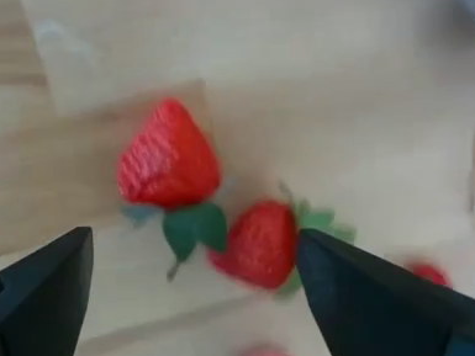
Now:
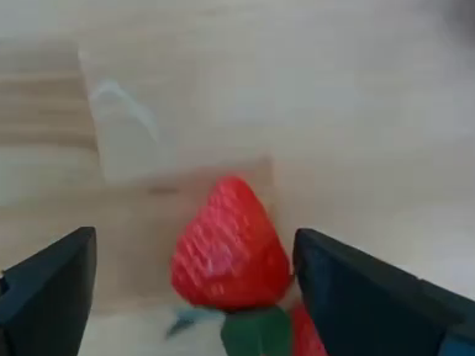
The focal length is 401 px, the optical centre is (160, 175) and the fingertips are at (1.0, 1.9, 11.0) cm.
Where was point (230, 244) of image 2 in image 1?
[169, 155]
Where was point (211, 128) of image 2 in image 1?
[145, 56]
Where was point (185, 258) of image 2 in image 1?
[127, 165]
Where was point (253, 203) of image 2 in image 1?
[188, 122]
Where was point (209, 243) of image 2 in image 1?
[150, 155]
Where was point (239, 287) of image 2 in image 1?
[175, 185]
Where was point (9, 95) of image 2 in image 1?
out of view
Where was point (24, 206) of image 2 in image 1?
out of view
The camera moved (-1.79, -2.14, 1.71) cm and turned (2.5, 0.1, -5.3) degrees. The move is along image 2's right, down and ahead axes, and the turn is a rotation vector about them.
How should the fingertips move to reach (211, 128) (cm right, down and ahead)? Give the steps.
Match in image 1: (145, 56)
Lens distortion: small
With the camera's turn undone = (145, 56) rotated by (-2.5, -0.1, 5.3) degrees = (155, 74)
Disparity in x = 155 - 211 = -56 px
Pixels from centre = 155 - 160 = -5 px
Depth = (focal length * move right - pixels from centre * move ahead) / disparity = (401 * (-1.79) - (-5) * 1.71) / (-56) = (-717.79 - (-8.55)) / (-56) = -709.24 / (-56) = 12.7 cm
Right of the camera = (x - centre x) * depth / focal length = (211 - 160) * 12.7 / 401 = 1.6 cm
Down from the camera = (y - centre y) * depth / focal length = (128 - 175) * 12.7 / 401 = -1.5 cm
From the fingertips = (right, down, depth) - fingertips = (1.6, -1.5, 12.7) - (1.0, 1.9, 11.0) = (0.6, -3.4, 1.7) cm
Is that point where the fingertips would close? no
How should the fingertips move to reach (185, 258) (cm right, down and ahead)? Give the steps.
Match in image 1: (127, 165)
Lens distortion: small
With the camera's turn undone = (127, 165) rotated by (-2.5, -0.1, 5.3) degrees = (127, 179)
Disparity in y = 179 - 258 = -79 px
Pixels from centre = 179 - 175 = 4 px
Depth = (focal length * move down - pixels from centre * move ahead) / disparity = (401 * (-2.14) - 4 * 1.71) / (-79) = (-858.14 - 6.84) / (-79) = -864.98 / (-79) = 10.9 cm
Right of the camera = (x - centre x) * depth / focal length = (185 - 160) * 10.9 / 401 = 0.7 cm
Down from the camera = (y - centre y) * depth / focal length = (258 - 175) * 10.9 / 401 = 2.3 cm
From the fingertips = (right, down, depth) - fingertips = (0.7, 2.3, 10.9) - (1.0, 1.9, 11.0) = (-0.3, 0.4, -0.1) cm
Is that point where the fingertips would close? yes
